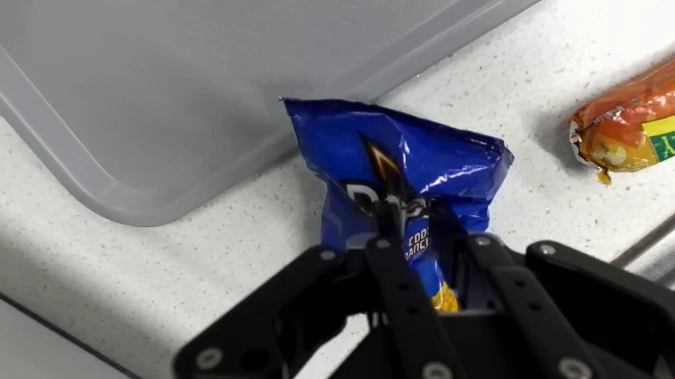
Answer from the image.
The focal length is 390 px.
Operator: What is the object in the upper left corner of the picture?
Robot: It is a grey tray with a raised rim and a rounded corner.
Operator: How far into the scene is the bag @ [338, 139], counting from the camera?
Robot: about 6.6 inches
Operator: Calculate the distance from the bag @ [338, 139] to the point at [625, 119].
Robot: about 5.7 inches
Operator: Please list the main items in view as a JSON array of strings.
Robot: ["blue snack bag", "grey tray", "orange packet", "black gripper", "speckled white surface"]
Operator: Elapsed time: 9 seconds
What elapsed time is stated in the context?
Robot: The stated elapsed time is 9 seconds.
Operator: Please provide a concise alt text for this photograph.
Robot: A black robotic gripper is positioned over a shiny packet on a speckled white surface.
